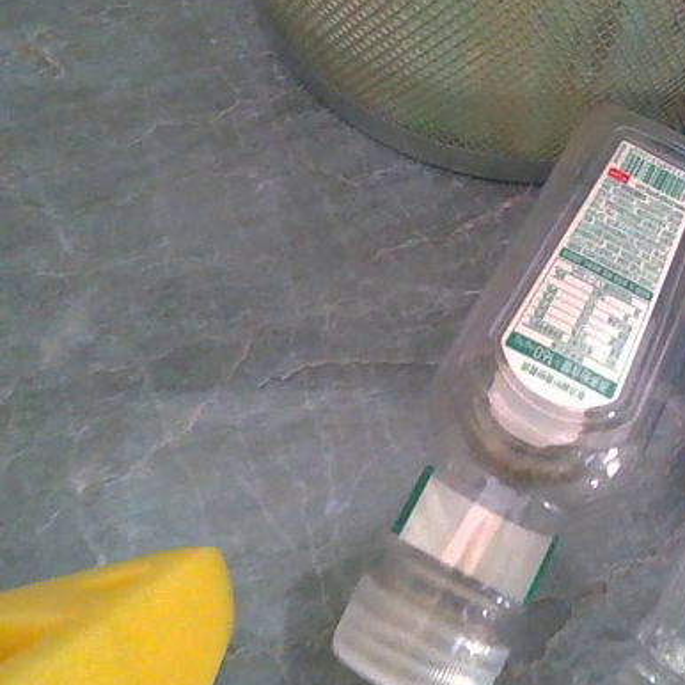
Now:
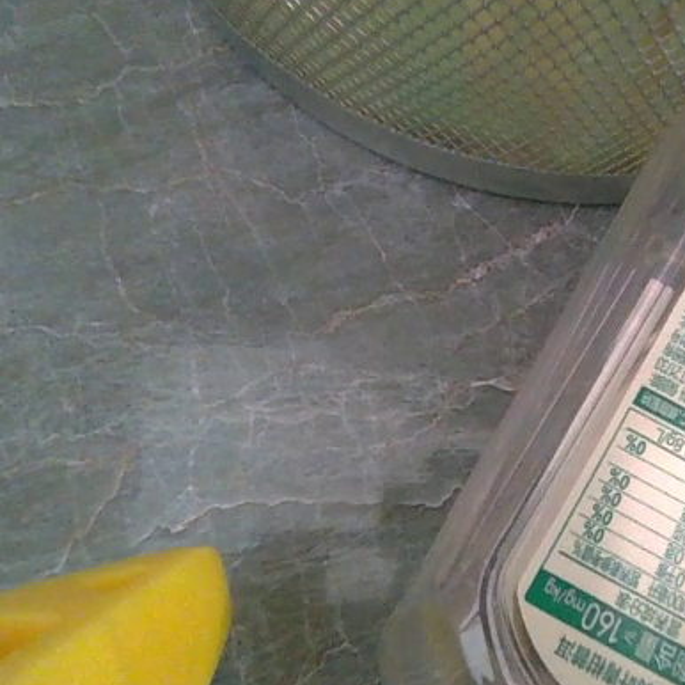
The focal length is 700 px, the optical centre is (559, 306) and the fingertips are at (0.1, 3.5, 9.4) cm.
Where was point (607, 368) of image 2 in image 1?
[546, 241]
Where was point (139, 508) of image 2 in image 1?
[260, 365]
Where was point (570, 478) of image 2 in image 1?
[527, 290]
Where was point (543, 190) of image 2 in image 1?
[509, 174]
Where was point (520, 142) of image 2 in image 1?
[494, 138]
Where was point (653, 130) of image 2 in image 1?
[572, 128]
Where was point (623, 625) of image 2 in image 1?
[554, 357]
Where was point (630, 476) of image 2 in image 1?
[558, 289]
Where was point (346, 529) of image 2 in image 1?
[390, 378]
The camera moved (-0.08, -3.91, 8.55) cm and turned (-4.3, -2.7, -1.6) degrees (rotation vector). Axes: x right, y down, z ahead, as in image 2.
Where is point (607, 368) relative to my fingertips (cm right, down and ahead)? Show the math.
Match in image 1: (546, 241)
Lens distortion: small
Without the rotation = (546, 241) rotated by (4.3, 2.7, 1.6) degrees = (582, 188)
Parallax in y = 188 − 368 = -180 px
Pixels from centre = 188 − 306 = -118 px
Depth = (focal length × move down − pixels from centre × move ahead) / parallax = (700 × (-3.91) − (-118) × 8.55) / (-180) = (-2737 − (-1008.9)) / (-180) = -1728.1 / (-180) = 9.6 cm
Right of the camera = (x − centre x) × depth / focal length = (607 − 559) × 9.6 / 700 = 0.7 cm
Down from the camera = (y − centre y) × depth / focal length = (368 − 306) × 9.6 / 700 = 0.9 cm
From the fingertips = (right, down, depth) − fingertips = (0.7, 0.9, 9.6) − (0.1, 3.5, 9.4) = (0.6, -2.6, 0.2) cm
Would the fingertips close on that exact spot? no
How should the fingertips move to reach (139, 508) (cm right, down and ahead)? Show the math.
Match in image 1: (260, 365)
Lens distortion: small
Without the rotation = (260, 365) rotated by (4.3, 2.7, 1.6) degrees = (298, 304)
Parallax in y = 304 − 508 = -204 px
Pixels from centre = 304 − 306 = -2 px
Depth = (focal length × move down − pixels from centre × move ahead) / parallax = (700 × (-3.91) − (-2) × 8.55) / (-204) = (-2737 − (-17.1)) / (-204) = -2719.9 / (-204) = 13.3 cm
Right of the camera = (x − centre x) × depth / focal length = (139 − 559) × 13.3 / 700 = -8.0 cm
Down from the camera = (y − centre y) × depth / focal length = (508 − 306) × 13.3 / 700 = 3.8 cm
From the fingertips = (right, down, depth) − fingertips = (-8.0, 3.8, 13.3) − (0.1, 3.5, 9.4) = (-8.1, 0.3, 3.9) cm
Would the fingertips close on that exact spot? no
